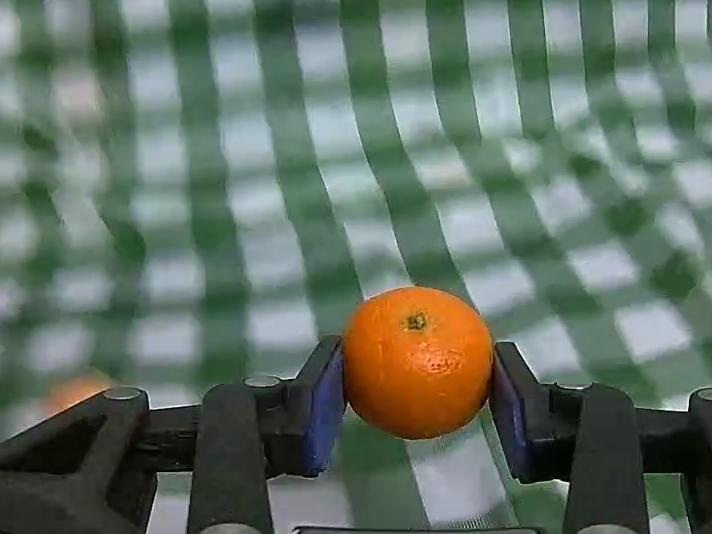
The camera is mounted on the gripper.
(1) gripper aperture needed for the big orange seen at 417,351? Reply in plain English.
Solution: Measured across, the big orange seen at 417,351 comes to 0.030 m.
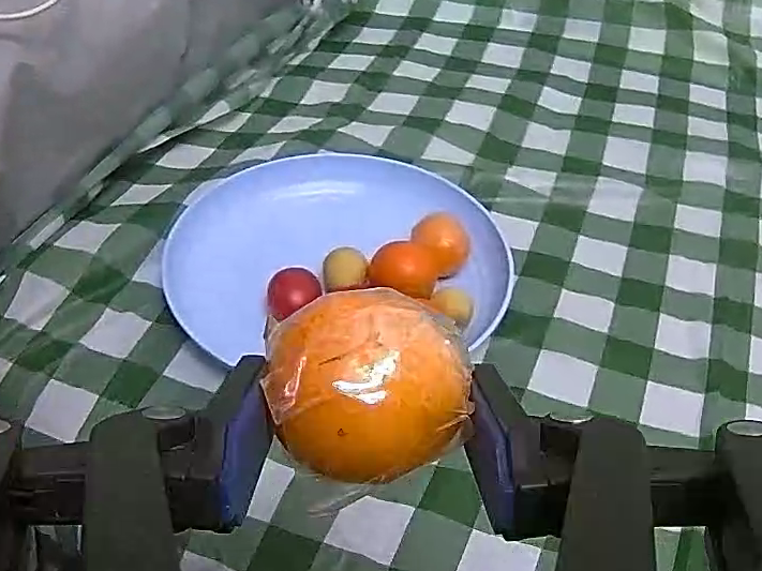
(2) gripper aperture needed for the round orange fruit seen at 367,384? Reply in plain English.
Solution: Measured across, the round orange fruit seen at 367,384 comes to 0.032 m.
